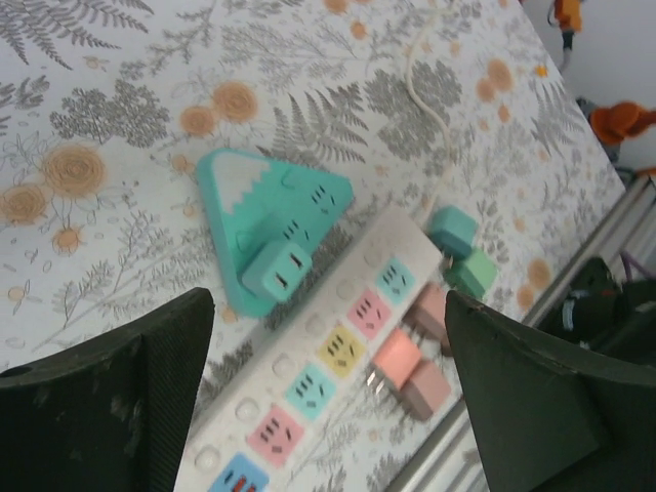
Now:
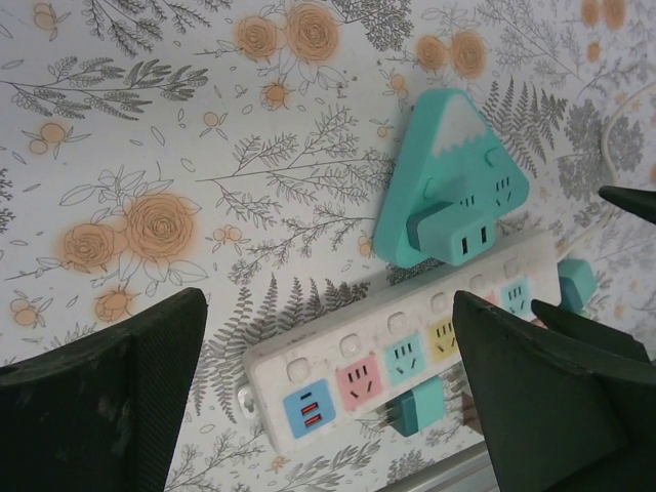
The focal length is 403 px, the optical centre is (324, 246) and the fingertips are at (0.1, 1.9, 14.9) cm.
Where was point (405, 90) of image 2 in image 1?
[191, 164]
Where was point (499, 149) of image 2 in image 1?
[293, 170]
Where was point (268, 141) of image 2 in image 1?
[82, 281]
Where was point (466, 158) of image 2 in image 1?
[264, 196]
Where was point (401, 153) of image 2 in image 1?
[210, 221]
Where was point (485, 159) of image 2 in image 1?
[284, 186]
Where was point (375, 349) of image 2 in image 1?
[274, 399]
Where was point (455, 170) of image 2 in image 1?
[258, 212]
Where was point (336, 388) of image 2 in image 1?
[255, 454]
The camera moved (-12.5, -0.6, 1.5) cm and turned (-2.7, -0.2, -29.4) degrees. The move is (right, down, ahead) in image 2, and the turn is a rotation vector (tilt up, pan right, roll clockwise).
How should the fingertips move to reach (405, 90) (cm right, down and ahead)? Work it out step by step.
Same point in image 1: (191, 164)
Lens distortion: small
Corrected for the turn = (191, 164) rotated by (2.7, 0.2, 29.4) degrees = (254, 89)
Parallax in x = 254 - 405 = -151 px
Pixels from centre = 254 - 324 = -70 px
Depth = (focal length × move right - pixels from centre × move ahead) / parallax = (403 × (-12.5) - (-70) × 1.5) / (-151) = (-5037.5 - (-105)) / (-151) = -4932.5 / (-151) = 32.7 cm
Right of the camera = (x - centre x) × depth / focal length = (405 - 324) × 32.7 / 403 = 6.6 cm
Down from the camera = (y - centre y) × depth / focal length = (90 - 246) × 32.7 / 403 = -12.7 cm
Offset = (right, down, depth) - fingertips = (6.6, -12.7, 32.7) - (0.1, 1.9, 14.9) = (6.5, -14.6, 17.8) cm
Would the fingertips close on that exact spot? no
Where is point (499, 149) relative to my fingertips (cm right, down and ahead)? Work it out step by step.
Same point in image 1: (293, 170)
Lens distortion: small
Corrected for the turn = (293, 170) rotated by (2.7, 0.2, 29.4) degrees = (341, 146)
Parallax in x = 341 - 499 = -158 px
Pixels from centre = 341 - 324 = 17 px
Depth = (focal length × move right - pixels from centre × move ahead) / parallax = (403 × (-12.5) - 17 × 1.5) / (-158) = (-5037.5 - 25.5) / (-158) = -5063 / (-158) = 32.0 cm
Right of the camera ≈ 14.1 cm
Down from the camera ≈ -7.9 cm
Offset = (right, down, depth) - fingertips = (14.1, -7.9, 32.0) - (0.1, 1.9, 14.9) = (14.0, -9.8, 17.1) cm
Would the fingertips close on that exact spot? no
